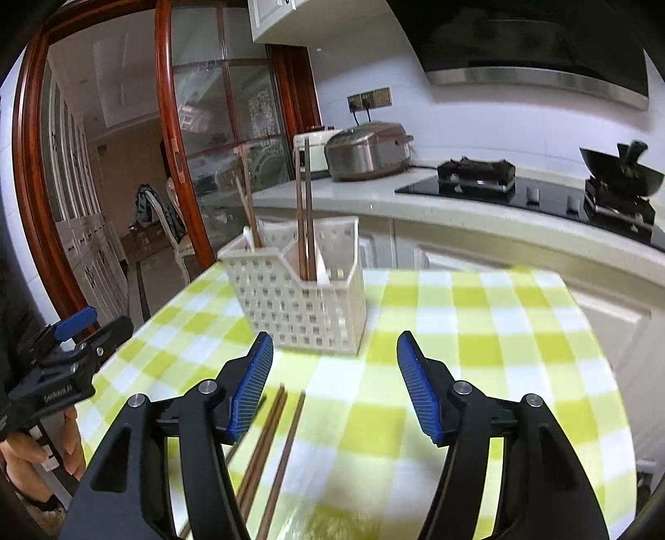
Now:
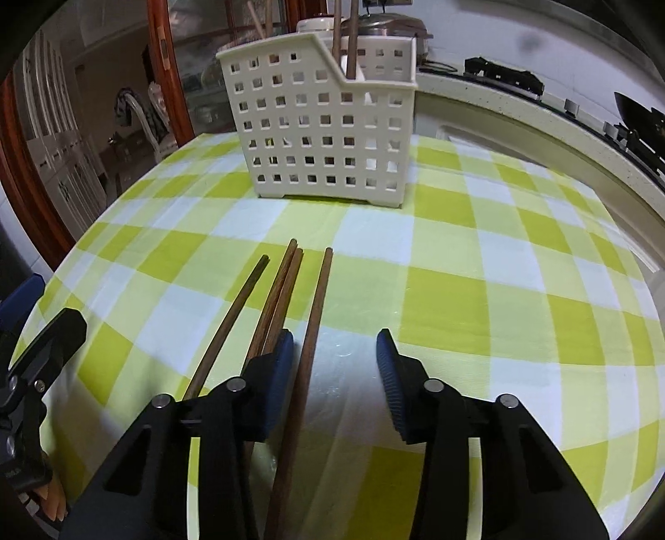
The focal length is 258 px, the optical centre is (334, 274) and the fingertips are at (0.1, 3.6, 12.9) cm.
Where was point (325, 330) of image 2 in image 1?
[296, 449]
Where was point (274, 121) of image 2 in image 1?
[264, 303]
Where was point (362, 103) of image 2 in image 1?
[317, 297]
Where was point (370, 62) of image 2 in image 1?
[327, 242]
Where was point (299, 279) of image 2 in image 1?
[283, 414]
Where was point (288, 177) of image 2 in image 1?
[278, 337]
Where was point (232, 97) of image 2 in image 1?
[234, 284]
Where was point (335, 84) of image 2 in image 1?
[297, 284]
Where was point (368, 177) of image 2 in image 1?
[330, 340]
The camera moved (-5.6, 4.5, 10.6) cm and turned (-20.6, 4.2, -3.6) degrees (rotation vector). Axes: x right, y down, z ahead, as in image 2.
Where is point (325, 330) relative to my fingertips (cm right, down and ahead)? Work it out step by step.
Same point in image 1: (296, 449)
Lens distortion: too large to triangulate
Depth ≈ 14.3 cm
Right of the camera = (x − centre x) × depth ÷ focal length = (325 − 334) × 14.3 ÷ 258 = -0.5 cm
Down from the camera = (y − centre y) × depth ÷ focal length = (330 − 274) × 14.3 ÷ 258 = 3.1 cm
Offset = (right, down, depth) − fingertips = (-0.5, 3.1, 14.3) − (0.1, 3.6, 12.9) = (-0.6, -0.5, 1.4) cm
Between the fingers? maybe
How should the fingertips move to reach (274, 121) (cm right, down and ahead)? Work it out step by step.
Same point in image 1: (264, 303)
Lens distortion: too large to triangulate
Depth ≈ 17.2 cm
Right of the camera ≈ -4.7 cm
Down from the camera ≈ -12.1 cm
Offset = (right, down, depth) − fingertips = (-4.7, -12.1, 17.2) − (0.1, 3.6, 12.9) = (-4.8, -15.7, 4.3) cm
Between the fingers? no
